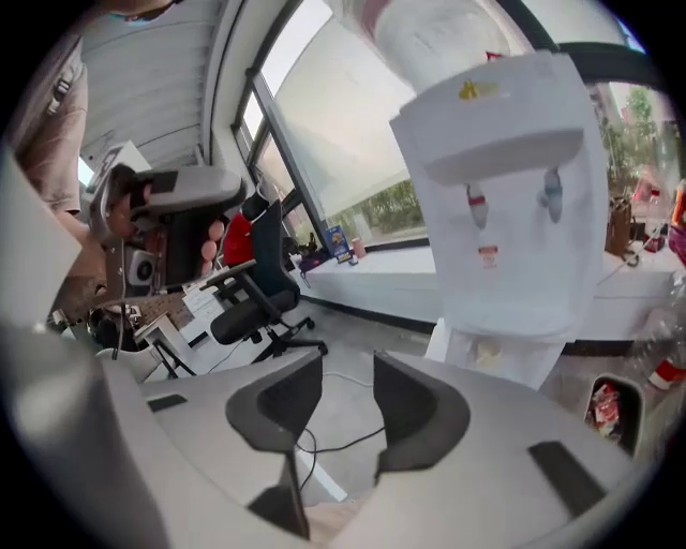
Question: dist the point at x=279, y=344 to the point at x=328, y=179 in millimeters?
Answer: 1278 mm

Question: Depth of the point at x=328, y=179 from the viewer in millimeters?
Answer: 1174 mm

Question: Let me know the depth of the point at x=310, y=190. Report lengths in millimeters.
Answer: 1332 mm

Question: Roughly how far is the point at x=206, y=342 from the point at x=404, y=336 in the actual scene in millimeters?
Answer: 2905 mm

